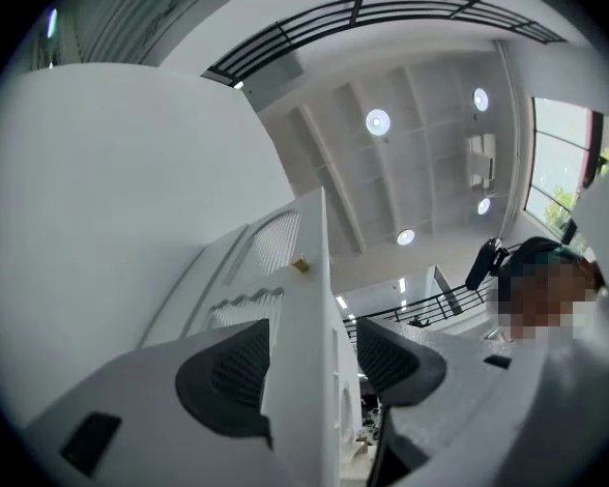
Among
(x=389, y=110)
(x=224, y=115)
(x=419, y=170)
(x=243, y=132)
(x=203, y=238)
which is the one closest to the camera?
(x=203, y=238)

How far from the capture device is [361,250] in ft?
18.346

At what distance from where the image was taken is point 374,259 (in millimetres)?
5376

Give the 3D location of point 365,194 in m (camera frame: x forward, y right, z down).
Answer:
(4.405, 1.820, -1.499)

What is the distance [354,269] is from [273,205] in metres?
4.914

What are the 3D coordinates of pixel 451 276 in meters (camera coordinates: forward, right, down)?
(3.960, 4.903, 1.099)

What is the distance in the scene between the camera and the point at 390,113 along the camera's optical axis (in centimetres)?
295.5

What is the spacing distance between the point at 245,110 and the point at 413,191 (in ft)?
15.710

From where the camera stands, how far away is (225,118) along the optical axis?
1016mm

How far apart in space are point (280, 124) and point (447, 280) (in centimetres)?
700.1

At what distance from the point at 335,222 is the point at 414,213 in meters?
2.713

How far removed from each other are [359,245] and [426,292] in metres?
3.542

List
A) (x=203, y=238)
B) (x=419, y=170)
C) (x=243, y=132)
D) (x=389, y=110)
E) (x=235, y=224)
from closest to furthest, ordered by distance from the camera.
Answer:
(x=203, y=238)
(x=235, y=224)
(x=243, y=132)
(x=389, y=110)
(x=419, y=170)

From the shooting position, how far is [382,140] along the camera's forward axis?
3.413 metres

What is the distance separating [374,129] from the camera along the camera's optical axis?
9.000ft

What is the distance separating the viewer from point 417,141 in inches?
125.93

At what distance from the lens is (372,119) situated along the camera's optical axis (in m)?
2.633

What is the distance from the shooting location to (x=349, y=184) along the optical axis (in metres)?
4.313

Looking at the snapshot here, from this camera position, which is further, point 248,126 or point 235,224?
point 248,126

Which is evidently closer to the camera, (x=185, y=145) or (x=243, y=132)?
(x=185, y=145)

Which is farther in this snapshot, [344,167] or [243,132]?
[344,167]

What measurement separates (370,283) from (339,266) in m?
1.320

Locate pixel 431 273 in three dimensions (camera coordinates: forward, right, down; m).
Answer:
(4.717, 4.680, 1.097)
